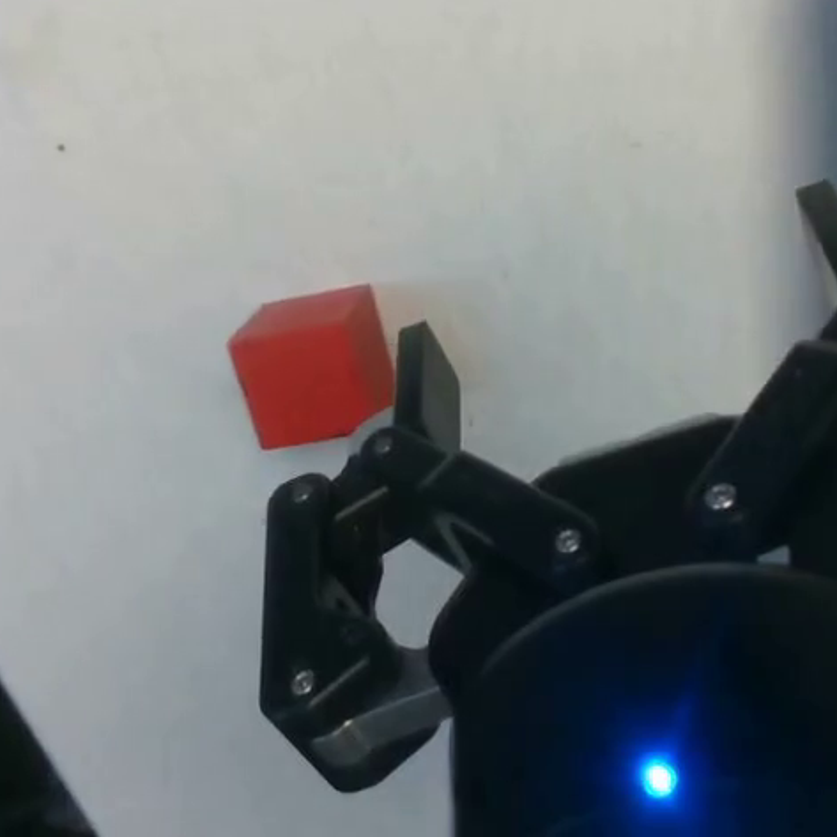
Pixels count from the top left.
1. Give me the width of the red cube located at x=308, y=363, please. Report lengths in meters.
Around 0.063 meters, I'd say.
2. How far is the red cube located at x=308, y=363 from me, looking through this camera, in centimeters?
It's about 42.0 centimeters away.
